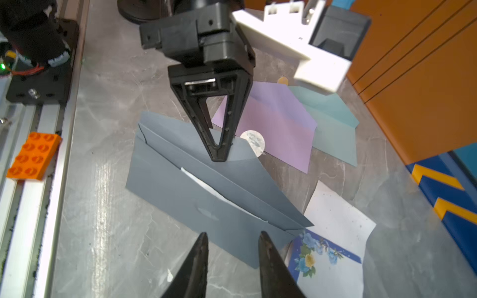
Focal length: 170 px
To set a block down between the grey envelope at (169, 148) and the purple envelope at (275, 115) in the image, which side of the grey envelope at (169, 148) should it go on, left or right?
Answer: right
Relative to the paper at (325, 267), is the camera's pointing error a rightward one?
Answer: no
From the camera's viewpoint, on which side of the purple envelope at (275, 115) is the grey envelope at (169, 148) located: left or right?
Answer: left
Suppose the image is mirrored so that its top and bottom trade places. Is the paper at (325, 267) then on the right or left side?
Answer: right
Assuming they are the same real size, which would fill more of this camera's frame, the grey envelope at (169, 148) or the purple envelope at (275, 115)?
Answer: the grey envelope
